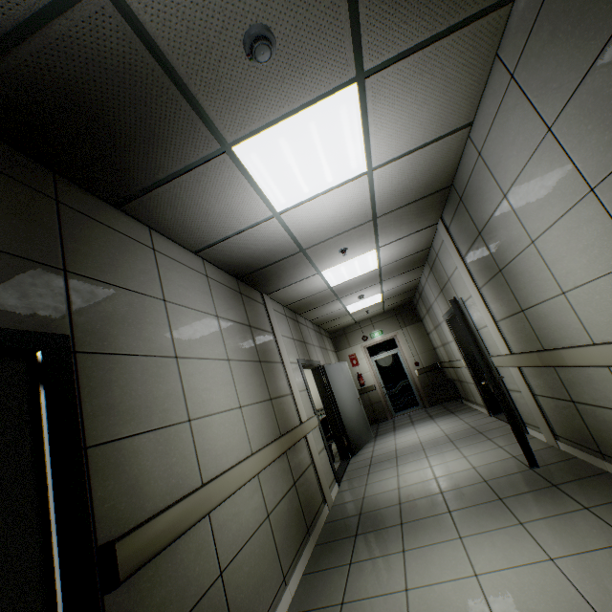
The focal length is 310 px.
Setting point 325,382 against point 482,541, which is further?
point 325,382

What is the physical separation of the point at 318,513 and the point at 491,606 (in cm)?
236

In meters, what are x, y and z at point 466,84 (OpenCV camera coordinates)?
(1.22, -1.69, 2.33)

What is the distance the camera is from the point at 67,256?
1794 mm

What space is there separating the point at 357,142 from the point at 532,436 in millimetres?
4575

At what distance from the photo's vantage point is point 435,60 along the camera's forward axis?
6.74 feet

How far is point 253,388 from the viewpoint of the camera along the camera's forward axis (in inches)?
136

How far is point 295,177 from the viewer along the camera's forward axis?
2684 mm

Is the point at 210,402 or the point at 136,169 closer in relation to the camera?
the point at 136,169

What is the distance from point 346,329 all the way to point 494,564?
863cm

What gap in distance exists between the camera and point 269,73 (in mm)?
1781

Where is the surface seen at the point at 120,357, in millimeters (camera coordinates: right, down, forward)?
(-1141, 314, 1877)

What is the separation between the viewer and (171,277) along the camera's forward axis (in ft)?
8.99

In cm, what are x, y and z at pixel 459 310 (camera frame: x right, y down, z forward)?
(191, 5, 380)

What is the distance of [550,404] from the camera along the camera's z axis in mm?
3488

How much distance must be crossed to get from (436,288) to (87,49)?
633cm

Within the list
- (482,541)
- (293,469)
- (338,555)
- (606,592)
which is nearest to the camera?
(606,592)

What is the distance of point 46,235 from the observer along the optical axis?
5.63ft

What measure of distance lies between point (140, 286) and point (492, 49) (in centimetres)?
302

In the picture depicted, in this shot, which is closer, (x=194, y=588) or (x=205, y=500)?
(x=194, y=588)

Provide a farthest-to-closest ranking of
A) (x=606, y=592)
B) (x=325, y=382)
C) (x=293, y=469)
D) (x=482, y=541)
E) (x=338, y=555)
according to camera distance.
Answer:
(x=325, y=382) → (x=293, y=469) → (x=338, y=555) → (x=482, y=541) → (x=606, y=592)

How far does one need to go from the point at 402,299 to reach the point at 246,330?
21.8 feet

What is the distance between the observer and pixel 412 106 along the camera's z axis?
236 cm
